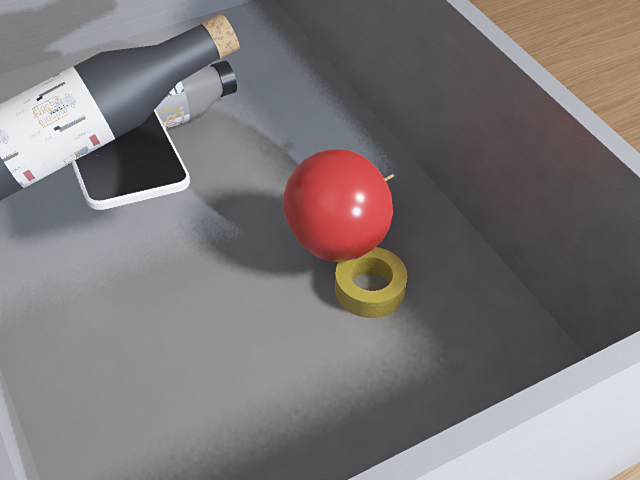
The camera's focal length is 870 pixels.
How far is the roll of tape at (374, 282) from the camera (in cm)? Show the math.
Actual span ~ 5.2 cm
Edges: (335, 282), (406, 282)
Apparent span = 406 - 335 = 71 px
Distance = focal length * actual span / apparent span = 870 * 5.2 / 71 = 63.7 cm
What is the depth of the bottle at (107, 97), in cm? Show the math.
Actual span ~ 5.9 cm
Edges: (87, 59), (126, 132)
Apparent span = sqrt((126 - 87)**2 + (132 - 59)**2) = 83 px
Distance = focal length * actual span / apparent span = 870 * 5.9 / 83 = 61.8 cm
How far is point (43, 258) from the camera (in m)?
0.675
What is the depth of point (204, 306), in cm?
64.8
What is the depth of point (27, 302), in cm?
64.7
